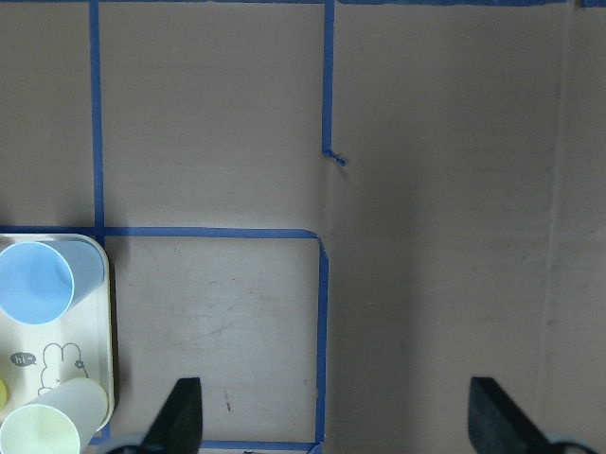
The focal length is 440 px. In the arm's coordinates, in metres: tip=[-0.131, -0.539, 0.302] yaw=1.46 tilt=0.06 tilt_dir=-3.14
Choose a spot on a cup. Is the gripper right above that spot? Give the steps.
Cup: at (44, 421)
Spot straight below the gripper: (321, 267)
Gap right in the picture ≈ -0.295 m
Gap up in the picture ≈ -0.157 m
Picture right, in the arm's axes = (cos(yaw), sin(yaw)) = (cos(1.46), sin(1.46)) = (0.111, 0.994)
Picture up, in the arm's axes = (-sin(yaw), cos(yaw)) = (-0.994, 0.111)
Move = gap right · picture right + gap up · picture up = -0.295 · (0.111, 0.994) + (-0.157) · (-0.994, 0.111) = (0.123, -0.311) m
New position = tip + move = (-0.131, -0.539) + (0.123, -0.311) = (-0.008, -0.850) m
Length of the move = √(0.123² + (-0.311)²) = 0.334 m
Lined up (within 0.02 m)? 0.334 ≥ 0.02, so no
